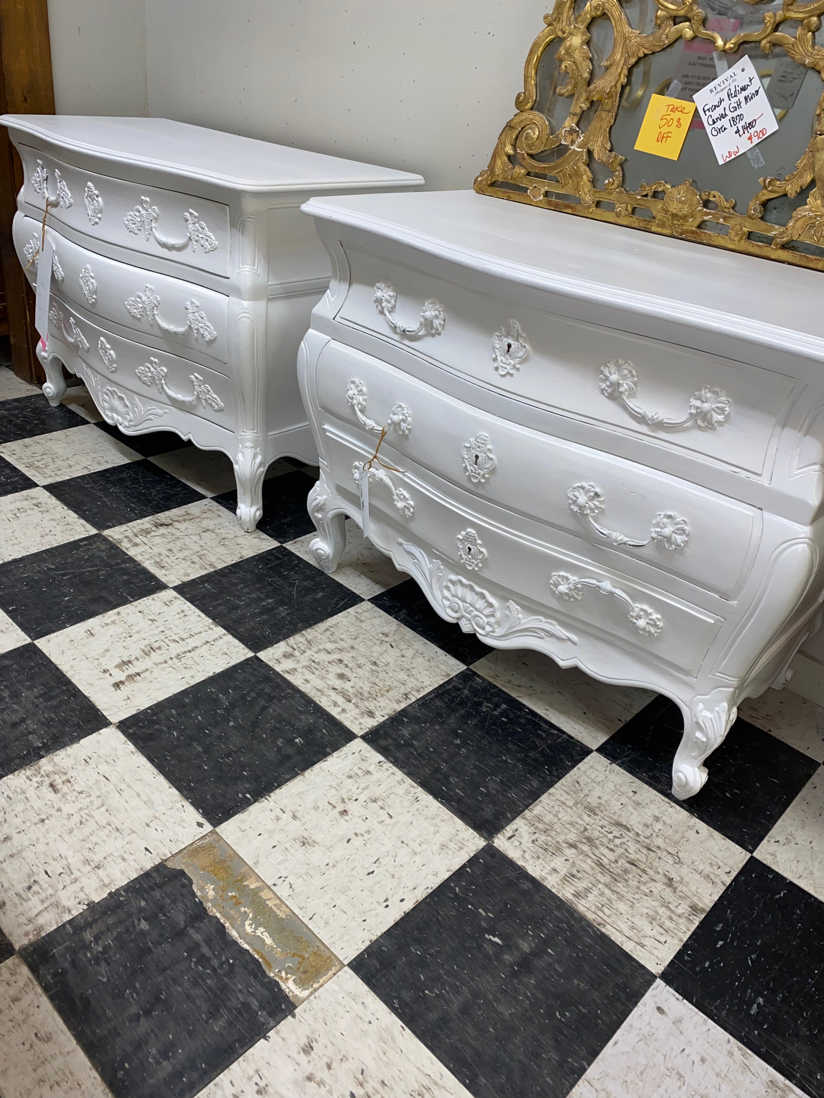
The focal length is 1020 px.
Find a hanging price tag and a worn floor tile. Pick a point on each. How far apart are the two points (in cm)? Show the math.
Hanging price tag: pixel (44, 290), depth ≈ 244.9 cm
Worn floor tile: pixel (350, 845), depth ≈ 160.1 cm
Offset in the image plane ≈ 133.5 cm
Depth offset = 244.9 − 160.1 = 84.8 cm
Total distance = √(offset in the image plane² + depth offset²) = √(133.5² + 84.8²) = 158.2 cm
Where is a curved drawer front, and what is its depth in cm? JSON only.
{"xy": [575, 363], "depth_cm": 154.4}
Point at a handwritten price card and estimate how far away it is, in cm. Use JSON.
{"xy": [735, 111], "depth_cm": 171.6}
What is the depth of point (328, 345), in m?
1.89
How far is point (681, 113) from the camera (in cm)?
177.6
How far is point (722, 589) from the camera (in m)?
1.49
